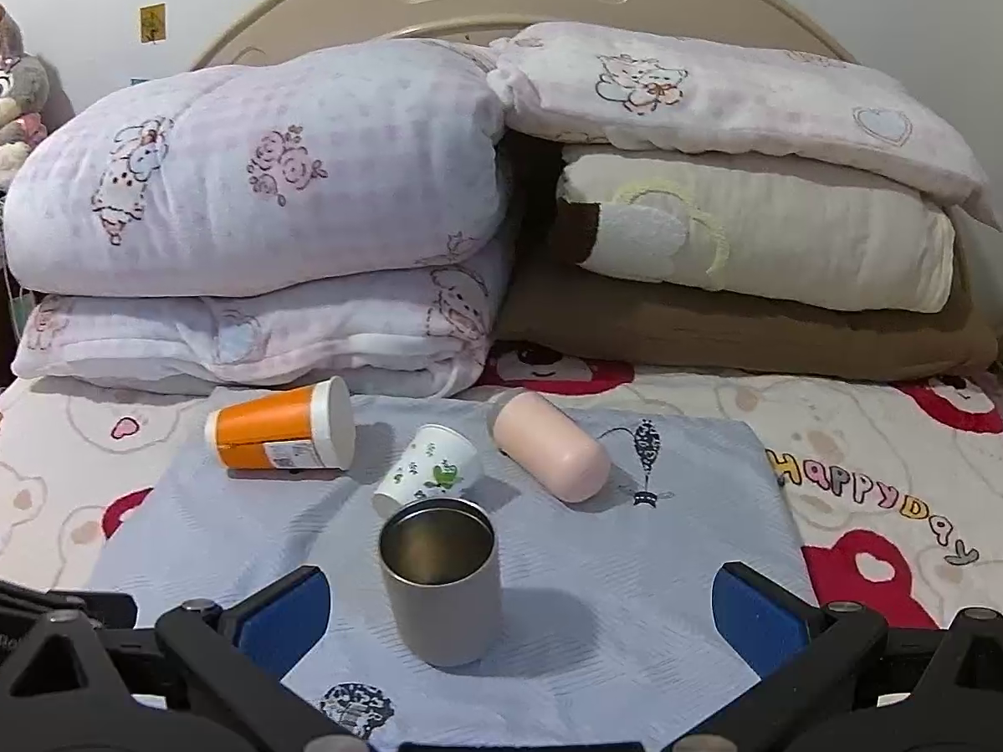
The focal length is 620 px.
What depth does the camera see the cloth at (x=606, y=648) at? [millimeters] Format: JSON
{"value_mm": 427}

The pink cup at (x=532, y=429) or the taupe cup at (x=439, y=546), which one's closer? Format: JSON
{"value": "taupe cup"}

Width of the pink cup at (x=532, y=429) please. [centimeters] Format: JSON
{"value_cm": 5.7}

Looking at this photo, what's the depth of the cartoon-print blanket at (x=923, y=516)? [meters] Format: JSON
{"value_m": 0.548}

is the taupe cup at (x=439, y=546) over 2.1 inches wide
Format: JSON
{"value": true}

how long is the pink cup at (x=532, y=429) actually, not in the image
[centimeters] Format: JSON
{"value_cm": 11.7}

